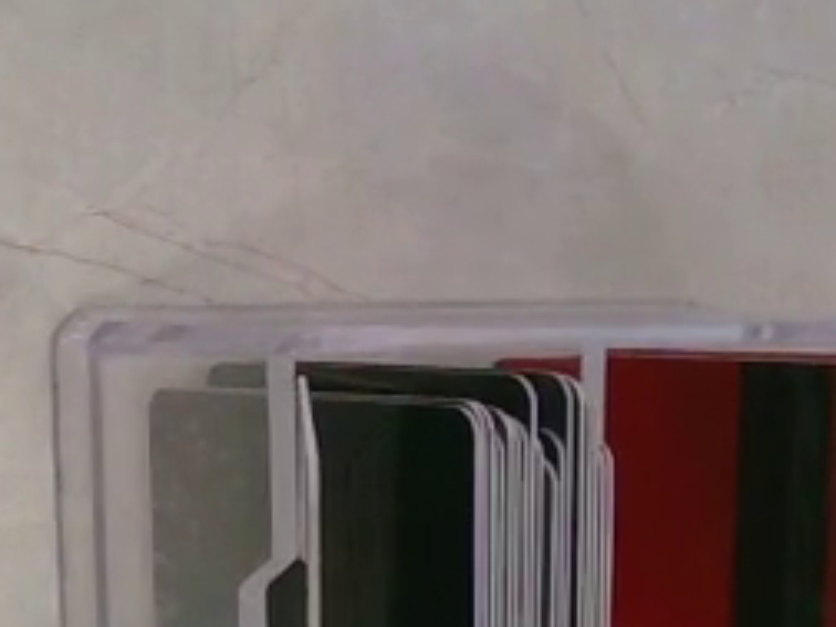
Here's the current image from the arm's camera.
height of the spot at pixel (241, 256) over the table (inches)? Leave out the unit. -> 0.0
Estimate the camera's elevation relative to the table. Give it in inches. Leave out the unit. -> 6.9
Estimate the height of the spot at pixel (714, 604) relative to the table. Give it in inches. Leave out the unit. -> 2.2
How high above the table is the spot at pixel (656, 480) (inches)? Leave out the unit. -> 2.0
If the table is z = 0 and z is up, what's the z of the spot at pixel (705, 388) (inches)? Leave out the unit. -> 2.1
